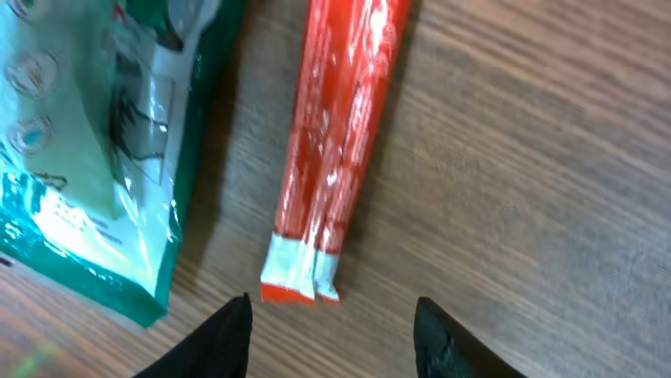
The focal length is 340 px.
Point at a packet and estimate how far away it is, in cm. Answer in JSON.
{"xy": [354, 29], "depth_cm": 9.7}
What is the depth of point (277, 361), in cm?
15.7
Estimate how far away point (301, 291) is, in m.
0.128
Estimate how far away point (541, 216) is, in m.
0.107
